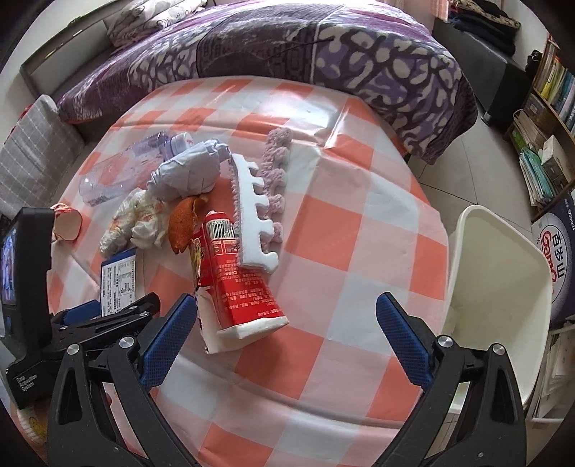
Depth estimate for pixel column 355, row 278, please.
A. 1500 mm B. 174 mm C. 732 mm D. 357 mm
B
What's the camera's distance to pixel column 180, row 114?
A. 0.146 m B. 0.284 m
B
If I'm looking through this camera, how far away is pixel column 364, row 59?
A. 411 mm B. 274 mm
B
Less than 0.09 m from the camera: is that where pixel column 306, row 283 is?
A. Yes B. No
B
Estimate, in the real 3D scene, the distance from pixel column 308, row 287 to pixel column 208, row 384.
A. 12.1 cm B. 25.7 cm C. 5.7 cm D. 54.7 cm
A
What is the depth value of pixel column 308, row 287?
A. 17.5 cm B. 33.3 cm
A
